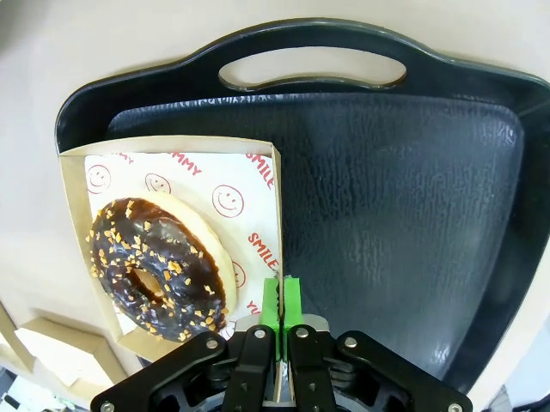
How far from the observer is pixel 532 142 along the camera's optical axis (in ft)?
0.428

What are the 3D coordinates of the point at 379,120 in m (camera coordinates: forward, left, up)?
(0.144, -0.049, 0.046)

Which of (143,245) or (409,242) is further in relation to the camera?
(409,242)

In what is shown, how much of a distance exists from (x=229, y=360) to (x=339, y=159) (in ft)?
0.355

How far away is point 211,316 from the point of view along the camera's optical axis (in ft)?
0.500

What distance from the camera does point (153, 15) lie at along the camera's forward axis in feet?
0.434

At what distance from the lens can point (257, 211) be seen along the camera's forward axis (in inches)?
5.68

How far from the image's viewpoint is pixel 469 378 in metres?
0.203

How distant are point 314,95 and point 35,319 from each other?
373mm

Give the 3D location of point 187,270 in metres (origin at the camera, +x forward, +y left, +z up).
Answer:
(0.141, 0.043, -0.027)

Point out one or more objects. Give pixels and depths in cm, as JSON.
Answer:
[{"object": "black tray", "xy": [404, 196], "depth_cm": 16.0}, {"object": "chocolate donut", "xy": [159, 265], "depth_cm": 14.3}, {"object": "paper-lined cardboard box", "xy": [172, 163], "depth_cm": 14.3}]

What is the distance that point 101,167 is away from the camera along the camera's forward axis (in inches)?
5.97

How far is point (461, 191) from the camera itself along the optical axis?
0.508ft

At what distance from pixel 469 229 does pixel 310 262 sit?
100 mm

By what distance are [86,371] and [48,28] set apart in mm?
363

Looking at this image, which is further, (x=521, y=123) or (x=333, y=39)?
(x=521, y=123)

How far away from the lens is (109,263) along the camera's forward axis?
6.04 inches
